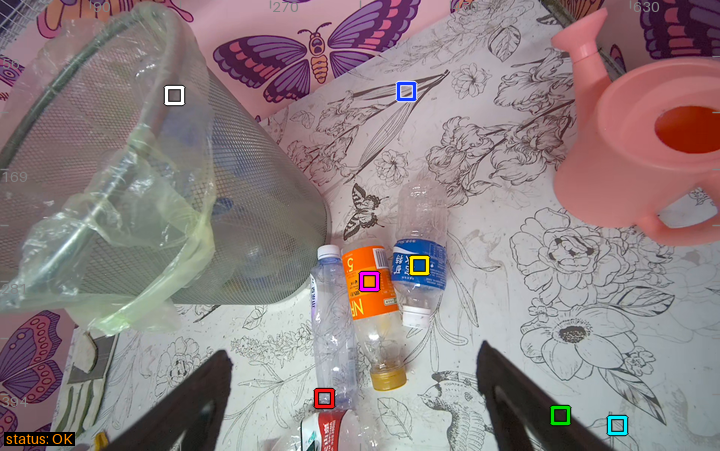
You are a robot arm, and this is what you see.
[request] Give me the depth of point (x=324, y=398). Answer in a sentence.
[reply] The distance between the lens and point (x=324, y=398) is 30.9 centimeters.
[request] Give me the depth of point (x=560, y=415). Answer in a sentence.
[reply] The camera sees point (x=560, y=415) at a depth of 6.3 centimeters.
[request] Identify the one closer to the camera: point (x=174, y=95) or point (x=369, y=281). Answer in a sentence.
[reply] Comparing point (x=174, y=95) and point (x=369, y=281), the smaller distance from the camera belongs to point (x=174, y=95).
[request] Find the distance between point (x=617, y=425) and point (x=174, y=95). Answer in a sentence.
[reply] The distance separating point (x=617, y=425) and point (x=174, y=95) is roughly 44.2 centimeters.
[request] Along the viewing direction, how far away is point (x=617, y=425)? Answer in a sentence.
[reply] Measured from the camera, point (x=617, y=425) is 23.1 centimeters away.
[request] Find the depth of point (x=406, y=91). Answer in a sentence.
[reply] The distance between the lens and point (x=406, y=91) is 44.8 centimeters.
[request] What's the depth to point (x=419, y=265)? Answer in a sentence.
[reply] Seen from the camera, point (x=419, y=265) lies at a depth of 28.2 centimeters.
